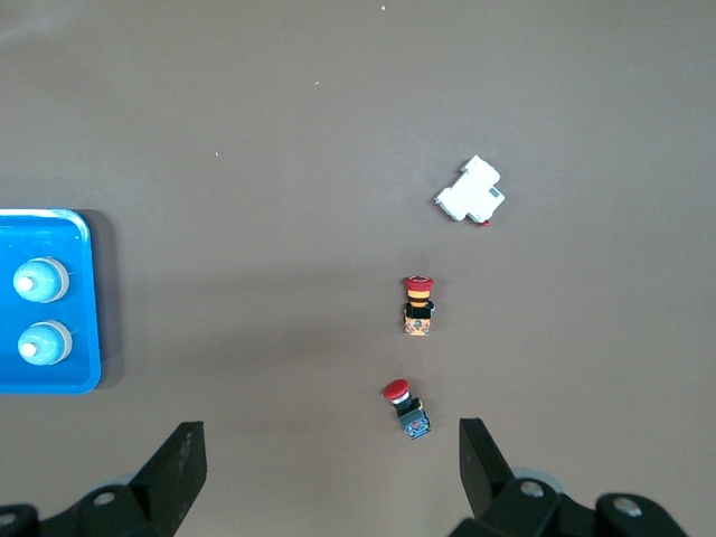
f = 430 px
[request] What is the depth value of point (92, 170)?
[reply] Around 0.603 m.
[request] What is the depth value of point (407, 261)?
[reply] Around 0.600 m.
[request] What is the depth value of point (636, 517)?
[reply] Around 0.091 m.
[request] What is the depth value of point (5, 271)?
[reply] Around 0.626 m.
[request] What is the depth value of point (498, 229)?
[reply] Around 0.589 m.
